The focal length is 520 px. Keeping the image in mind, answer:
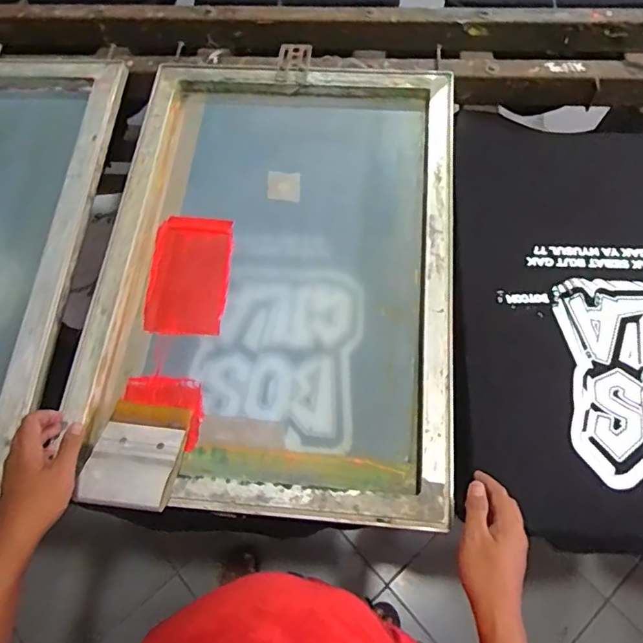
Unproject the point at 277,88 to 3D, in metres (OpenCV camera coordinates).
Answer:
(-0.069, -0.370, 0.825)

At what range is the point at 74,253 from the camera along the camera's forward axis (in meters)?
0.707

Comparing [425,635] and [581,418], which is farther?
[425,635]

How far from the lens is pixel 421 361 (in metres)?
0.631

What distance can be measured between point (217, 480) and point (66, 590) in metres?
0.962

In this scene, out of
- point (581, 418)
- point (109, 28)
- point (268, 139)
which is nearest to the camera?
point (581, 418)

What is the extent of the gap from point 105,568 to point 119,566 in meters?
0.036

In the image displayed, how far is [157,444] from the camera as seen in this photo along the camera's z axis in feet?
1.947

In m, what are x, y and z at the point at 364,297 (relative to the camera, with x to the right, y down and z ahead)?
(0.058, -0.032, 0.699)

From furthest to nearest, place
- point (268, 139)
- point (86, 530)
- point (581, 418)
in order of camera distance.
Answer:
point (86, 530) > point (268, 139) > point (581, 418)

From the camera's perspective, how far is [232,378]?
65.7cm

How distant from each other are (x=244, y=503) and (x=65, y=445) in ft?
0.641

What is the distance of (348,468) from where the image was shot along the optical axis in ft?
1.960

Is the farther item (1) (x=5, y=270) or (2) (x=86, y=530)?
(2) (x=86, y=530)

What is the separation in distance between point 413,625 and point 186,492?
101.0 cm

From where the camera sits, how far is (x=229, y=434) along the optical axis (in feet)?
2.035

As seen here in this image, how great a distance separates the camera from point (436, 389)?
61.1 centimetres

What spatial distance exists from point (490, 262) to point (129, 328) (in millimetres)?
498

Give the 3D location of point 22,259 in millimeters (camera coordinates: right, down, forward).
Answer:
(-425, -88, 738)

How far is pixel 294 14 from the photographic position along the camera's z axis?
3.068ft

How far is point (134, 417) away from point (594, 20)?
3.206ft

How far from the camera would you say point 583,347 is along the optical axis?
665mm

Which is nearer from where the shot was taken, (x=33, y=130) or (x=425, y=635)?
(x=33, y=130)
